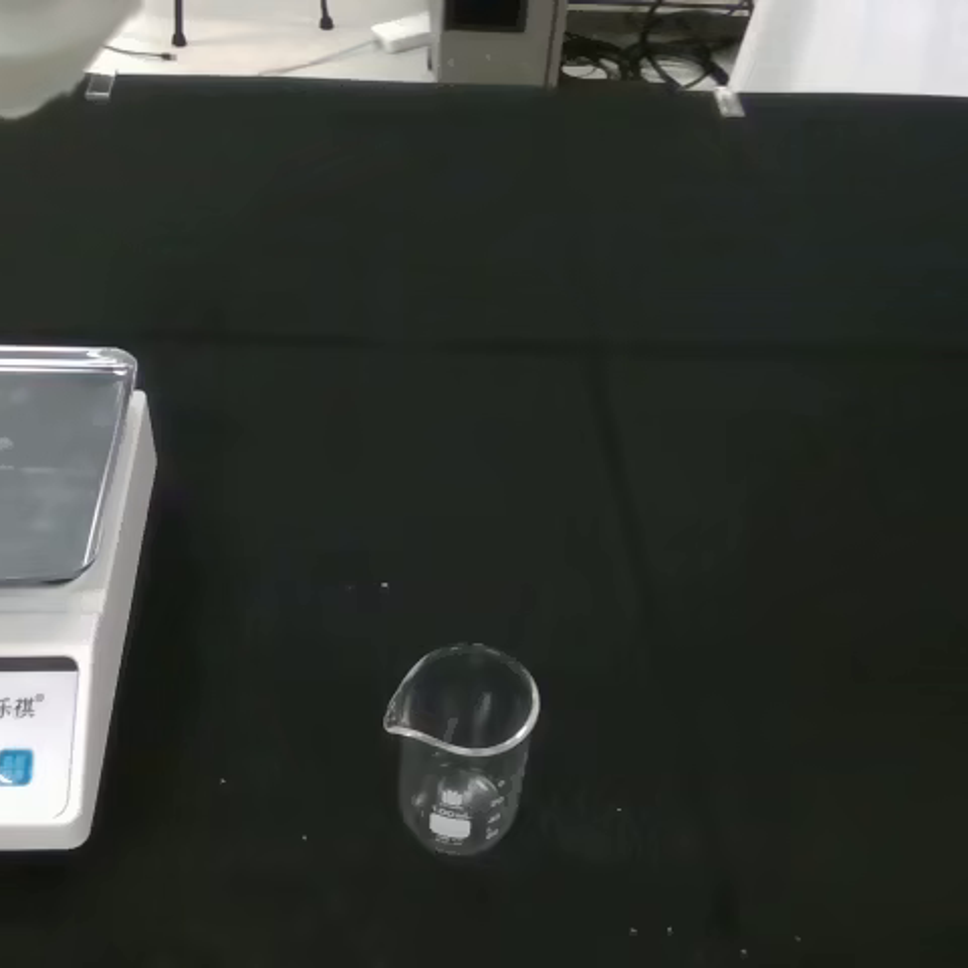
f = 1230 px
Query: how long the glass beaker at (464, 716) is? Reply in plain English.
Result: Roughly 8.8 cm.
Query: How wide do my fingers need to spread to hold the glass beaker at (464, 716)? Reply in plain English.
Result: roughly 5.0 cm
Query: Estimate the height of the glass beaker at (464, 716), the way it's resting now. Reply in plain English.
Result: It's 7.5 cm tall.
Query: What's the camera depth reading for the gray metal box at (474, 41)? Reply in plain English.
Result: Depth: 221.9 cm.
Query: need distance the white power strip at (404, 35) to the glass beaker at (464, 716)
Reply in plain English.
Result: About 233.0 cm.
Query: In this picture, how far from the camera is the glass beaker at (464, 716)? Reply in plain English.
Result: It's 50.7 cm away.
